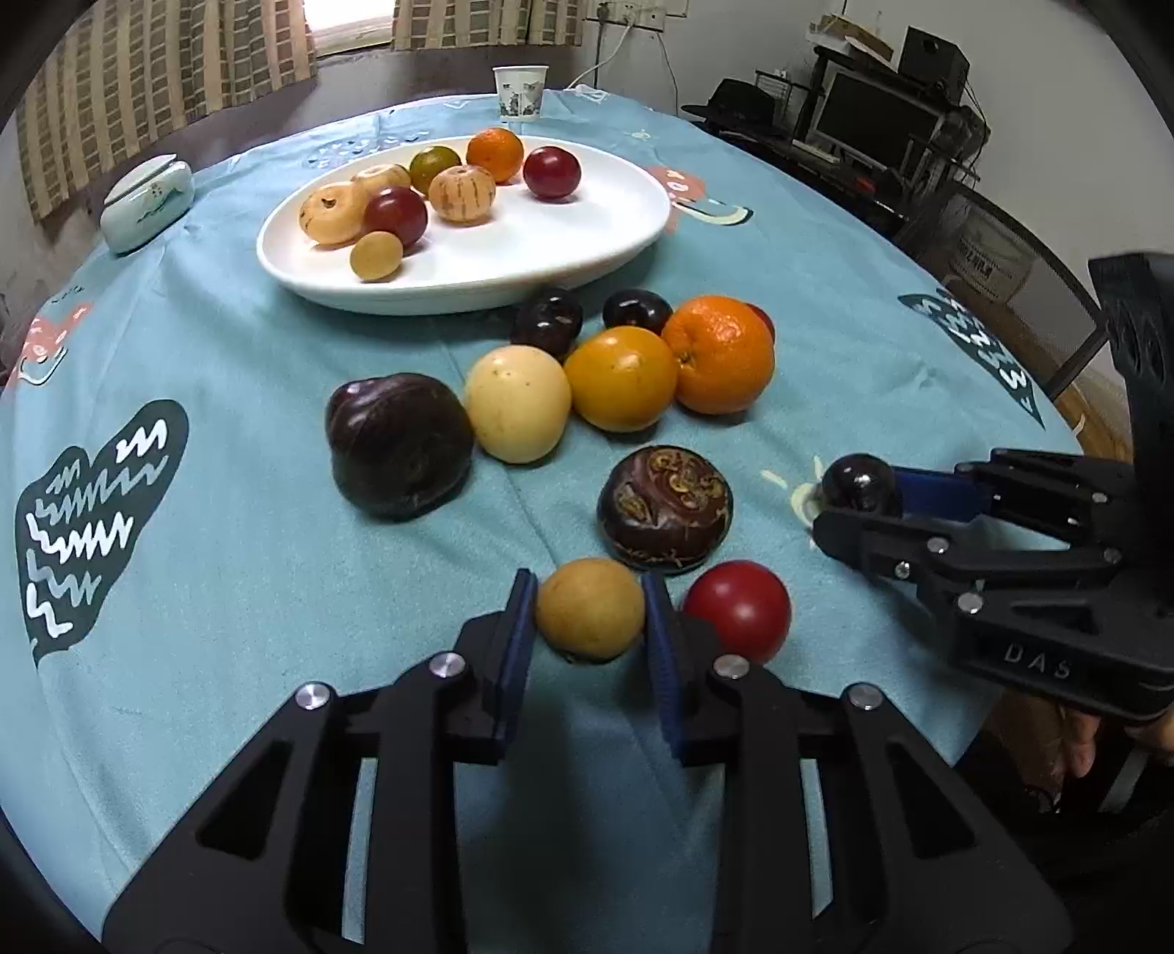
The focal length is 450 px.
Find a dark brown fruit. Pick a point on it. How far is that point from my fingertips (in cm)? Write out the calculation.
Where the fingertips would meet: pixel (585, 583), depth ≈ 13.1 cm
Dark brown fruit: pixel (665, 508), depth ≈ 12.6 cm
Ahead = object depth - fingertip depth = 12.6 - 13.1 = -0.5 cm
Right of the fingertips ≈ 2.3 cm
Down from the fingertips ≈ -2.3 cm
Straight-line distance = sqrt(ahead^2 + right^2 + down^2) = sqrt((-0.5)^2 + 2.3^2 + (-2.3)^2) = 3.3 cm
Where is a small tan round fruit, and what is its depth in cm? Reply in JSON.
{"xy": [589, 607], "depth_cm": 10.3}
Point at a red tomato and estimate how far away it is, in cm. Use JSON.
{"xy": [738, 610], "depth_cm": 10.6}
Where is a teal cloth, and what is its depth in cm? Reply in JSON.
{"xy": [221, 588], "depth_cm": 11.0}
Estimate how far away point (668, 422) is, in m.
0.172
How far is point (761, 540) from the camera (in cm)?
14.3
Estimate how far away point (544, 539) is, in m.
0.137
